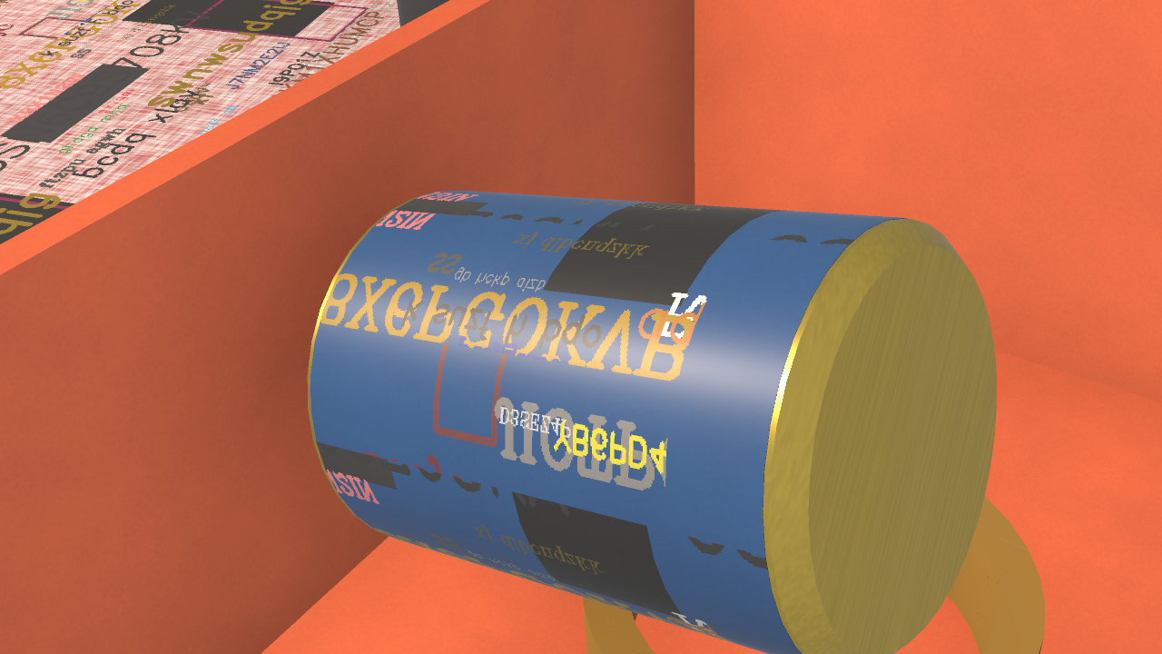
What is the true 3D distance from the surface at (339, 88) to the can at (667, 407)? In cm, please. roughly 10.8 cm
distance from camera to the surface at (660, 52)? In cm, please. roughly 36.5 cm
Can you measure the surface at (419, 51) to the surface at (250, 299)? In cm, please. roughly 6.4 cm
The can at (667, 407) vs the surface at (566, 614), which is nearer the lens? the can at (667, 407)
Can you tell how far the surface at (250, 299) is from the camera? In cm, please. roughly 26.1 cm
Does the surface at (532, 329) appear deeper in the image than the surface at (419, 51)? no
